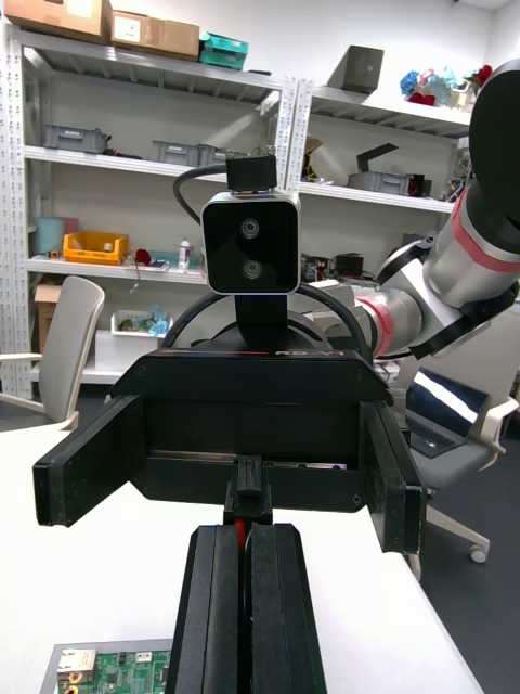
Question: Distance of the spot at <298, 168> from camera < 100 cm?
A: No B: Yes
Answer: A

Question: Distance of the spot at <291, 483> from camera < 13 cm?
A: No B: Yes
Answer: A

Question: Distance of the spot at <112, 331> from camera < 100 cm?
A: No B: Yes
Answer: A

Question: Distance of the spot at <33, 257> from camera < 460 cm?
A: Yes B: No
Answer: A

